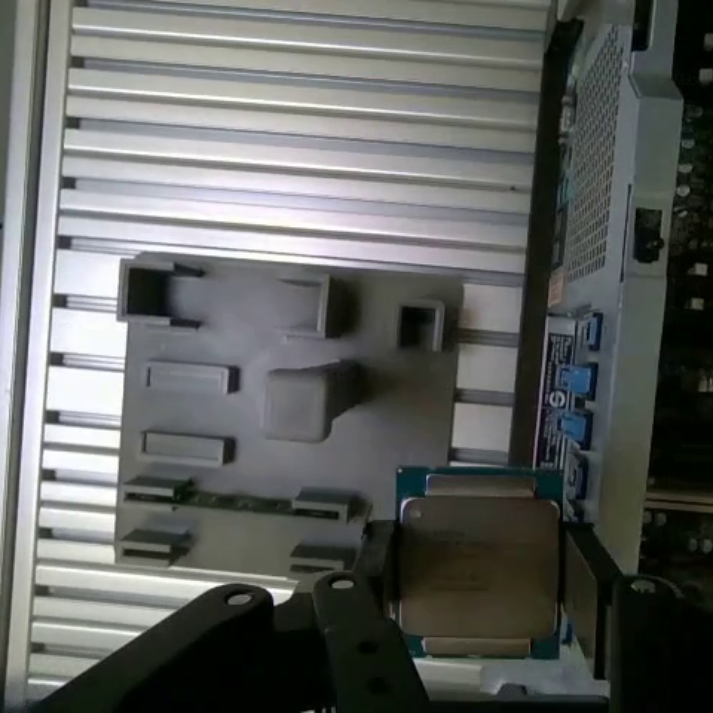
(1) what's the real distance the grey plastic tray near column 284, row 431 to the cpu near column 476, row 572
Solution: 120 millimeters
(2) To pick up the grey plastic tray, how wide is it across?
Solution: 216 millimeters
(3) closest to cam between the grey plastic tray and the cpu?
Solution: the cpu
